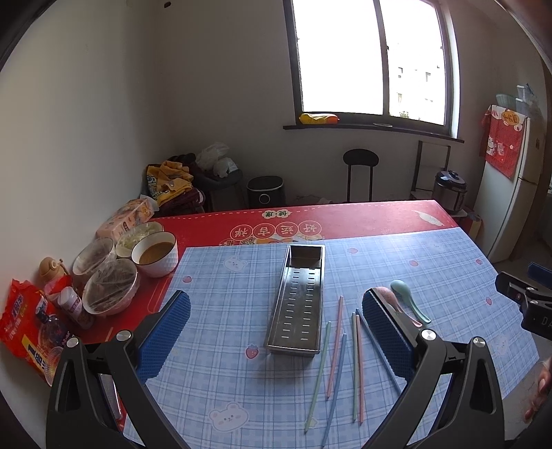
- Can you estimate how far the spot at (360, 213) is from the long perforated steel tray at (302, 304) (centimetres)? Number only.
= 42.5
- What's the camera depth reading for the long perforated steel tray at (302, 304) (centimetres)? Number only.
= 43.9
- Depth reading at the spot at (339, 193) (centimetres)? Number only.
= 150.7
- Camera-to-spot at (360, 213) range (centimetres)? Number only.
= 71.0
